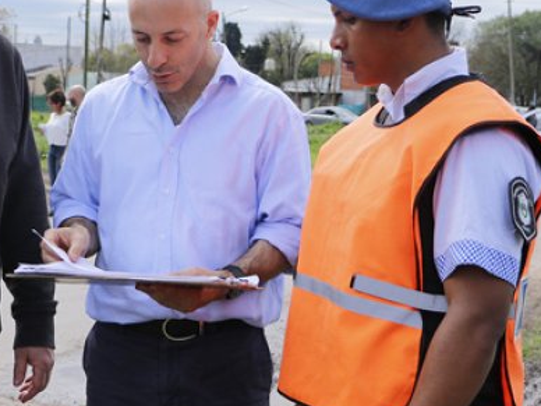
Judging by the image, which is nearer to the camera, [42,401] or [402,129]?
[402,129]

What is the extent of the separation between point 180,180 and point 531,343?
14.6ft

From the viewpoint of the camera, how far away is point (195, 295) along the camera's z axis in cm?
269

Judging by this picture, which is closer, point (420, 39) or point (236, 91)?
point (420, 39)

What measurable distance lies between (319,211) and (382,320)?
1.20 ft

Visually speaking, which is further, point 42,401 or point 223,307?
point 42,401

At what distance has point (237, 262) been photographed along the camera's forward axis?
2.90 metres

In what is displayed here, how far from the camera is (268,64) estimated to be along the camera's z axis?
69516 millimetres

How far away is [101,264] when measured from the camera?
10.2 feet

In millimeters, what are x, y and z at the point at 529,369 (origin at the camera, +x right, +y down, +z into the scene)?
(1547, 993, 6367)

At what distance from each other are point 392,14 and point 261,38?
67.1 meters

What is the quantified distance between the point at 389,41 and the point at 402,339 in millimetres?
699

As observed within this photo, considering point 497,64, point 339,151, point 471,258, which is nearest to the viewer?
point 471,258

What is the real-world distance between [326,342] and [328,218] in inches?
11.7

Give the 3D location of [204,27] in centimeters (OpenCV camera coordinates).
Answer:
(-19, -50, 304)

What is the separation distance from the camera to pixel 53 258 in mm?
2896

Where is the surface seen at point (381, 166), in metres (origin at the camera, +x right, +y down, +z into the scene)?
(0.25, -0.08, 2.44)

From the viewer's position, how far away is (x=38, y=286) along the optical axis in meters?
3.47

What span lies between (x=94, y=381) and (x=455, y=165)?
1308 millimetres

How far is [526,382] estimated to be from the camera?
597cm

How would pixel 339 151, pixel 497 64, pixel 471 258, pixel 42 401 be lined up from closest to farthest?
pixel 471 258 < pixel 339 151 < pixel 42 401 < pixel 497 64

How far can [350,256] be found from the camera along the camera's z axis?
2.46 meters

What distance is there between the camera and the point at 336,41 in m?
2.59
